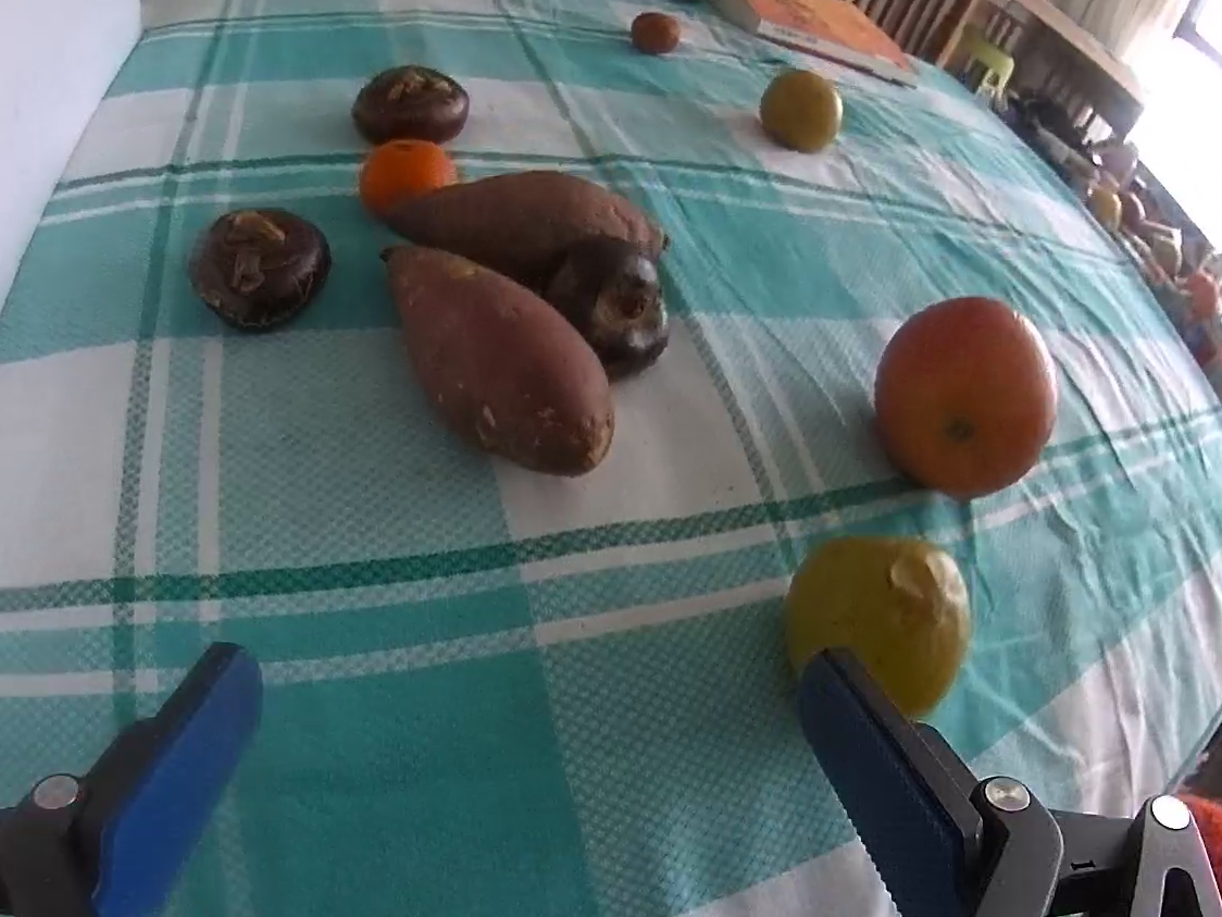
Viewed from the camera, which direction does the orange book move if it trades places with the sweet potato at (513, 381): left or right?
left
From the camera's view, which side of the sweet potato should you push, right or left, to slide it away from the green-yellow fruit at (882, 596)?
right
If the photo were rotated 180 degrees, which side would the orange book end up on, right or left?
left
